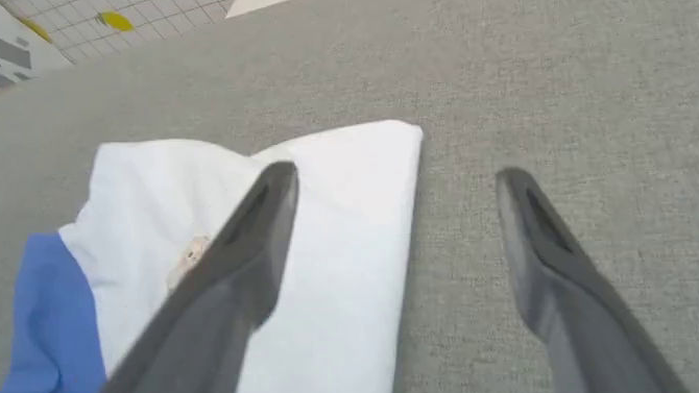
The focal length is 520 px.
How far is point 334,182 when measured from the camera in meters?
0.228

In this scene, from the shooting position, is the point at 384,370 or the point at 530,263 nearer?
the point at 530,263

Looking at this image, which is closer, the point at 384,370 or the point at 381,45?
the point at 384,370

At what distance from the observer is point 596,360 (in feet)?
0.232

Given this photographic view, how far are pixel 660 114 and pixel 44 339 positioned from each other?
0.899ft

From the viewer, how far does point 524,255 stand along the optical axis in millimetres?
90

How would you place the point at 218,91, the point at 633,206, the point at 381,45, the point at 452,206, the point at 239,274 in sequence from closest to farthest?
1. the point at 239,274
2. the point at 633,206
3. the point at 452,206
4. the point at 381,45
5. the point at 218,91

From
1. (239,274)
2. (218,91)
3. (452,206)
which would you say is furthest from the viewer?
(218,91)

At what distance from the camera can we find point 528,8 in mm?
267

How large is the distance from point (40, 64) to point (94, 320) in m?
1.360

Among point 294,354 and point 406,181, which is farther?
point 406,181

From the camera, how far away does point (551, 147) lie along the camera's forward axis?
0.208 metres

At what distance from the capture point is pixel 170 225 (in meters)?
0.238

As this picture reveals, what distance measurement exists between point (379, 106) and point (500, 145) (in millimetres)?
74

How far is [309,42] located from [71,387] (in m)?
0.235

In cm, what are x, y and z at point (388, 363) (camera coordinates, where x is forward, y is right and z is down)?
(18.3, 1.4, 5.6)

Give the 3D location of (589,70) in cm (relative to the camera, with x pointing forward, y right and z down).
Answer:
(22.2, 10.9, -5.6)

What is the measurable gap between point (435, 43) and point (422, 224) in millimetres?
120

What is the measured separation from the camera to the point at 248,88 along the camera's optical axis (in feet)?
1.120

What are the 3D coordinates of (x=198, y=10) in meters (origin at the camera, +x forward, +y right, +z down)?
(1.082, -0.323, -0.398)

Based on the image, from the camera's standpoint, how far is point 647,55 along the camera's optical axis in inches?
8.38

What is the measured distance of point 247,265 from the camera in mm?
83

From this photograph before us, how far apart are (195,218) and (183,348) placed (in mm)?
172
